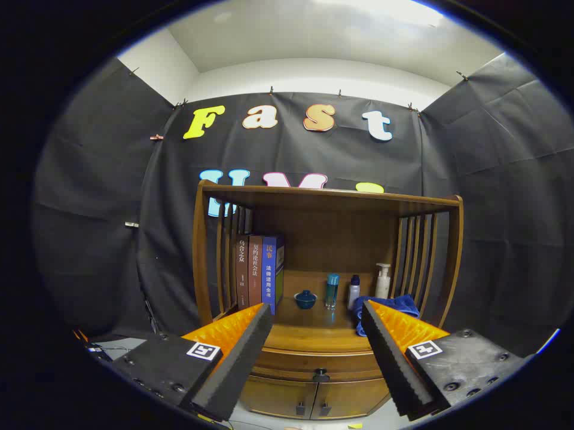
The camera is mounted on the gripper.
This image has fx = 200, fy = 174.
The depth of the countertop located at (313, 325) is 18 inches.
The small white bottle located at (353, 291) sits 21 inches from the camera.
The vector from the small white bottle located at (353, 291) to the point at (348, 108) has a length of 53 inches.
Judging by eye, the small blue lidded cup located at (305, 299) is 22 inches from the camera.
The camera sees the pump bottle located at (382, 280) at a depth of 22 inches.
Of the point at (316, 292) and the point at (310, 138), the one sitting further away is the point at (310, 138).
